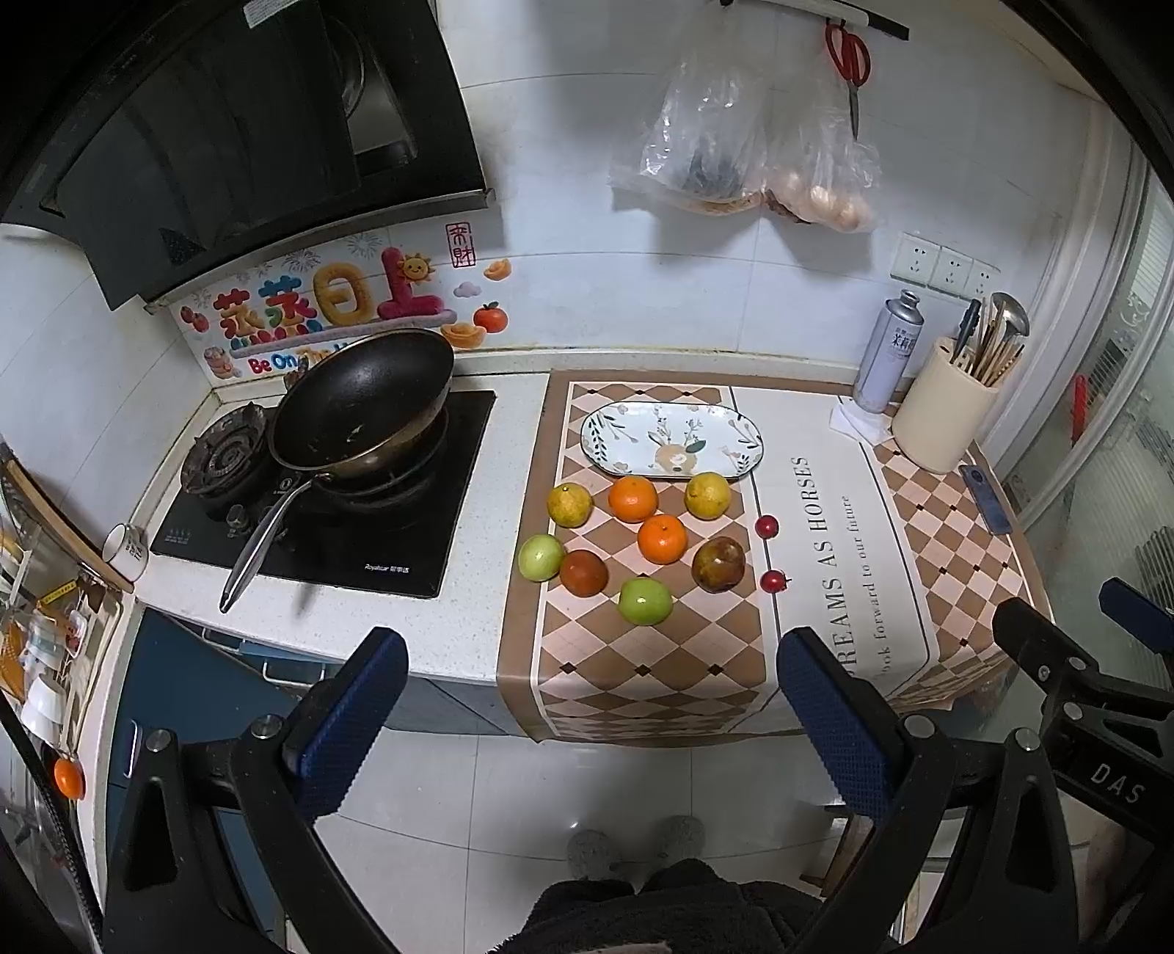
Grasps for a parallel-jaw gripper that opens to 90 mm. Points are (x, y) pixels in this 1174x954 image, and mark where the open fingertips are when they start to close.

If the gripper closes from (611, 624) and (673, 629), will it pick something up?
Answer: No

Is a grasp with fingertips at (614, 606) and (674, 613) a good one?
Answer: Yes

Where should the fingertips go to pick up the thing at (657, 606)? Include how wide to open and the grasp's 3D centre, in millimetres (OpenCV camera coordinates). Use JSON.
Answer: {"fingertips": [[612, 611], [677, 606]], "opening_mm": 75, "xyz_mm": [64, 128, 503]}

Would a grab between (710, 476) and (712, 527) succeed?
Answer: Yes

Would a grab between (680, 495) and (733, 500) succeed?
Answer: Yes

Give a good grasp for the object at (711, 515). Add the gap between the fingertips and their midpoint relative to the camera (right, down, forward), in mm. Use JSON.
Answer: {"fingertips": [[679, 487], [735, 511]], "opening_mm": 82, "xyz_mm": [157, 2, 582]}

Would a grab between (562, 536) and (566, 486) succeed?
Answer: Yes

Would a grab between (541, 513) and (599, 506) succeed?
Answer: Yes

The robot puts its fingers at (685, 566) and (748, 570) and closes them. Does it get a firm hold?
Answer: Yes

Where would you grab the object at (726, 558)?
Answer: [[687, 556], [749, 581]]

